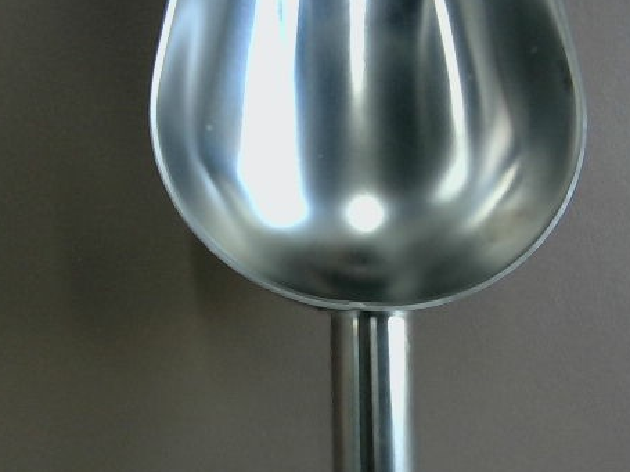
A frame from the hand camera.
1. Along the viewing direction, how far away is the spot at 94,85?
About 7.7 in.
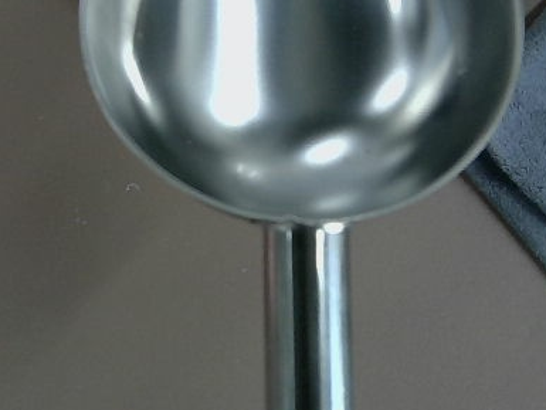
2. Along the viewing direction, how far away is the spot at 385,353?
About 12.0 in.
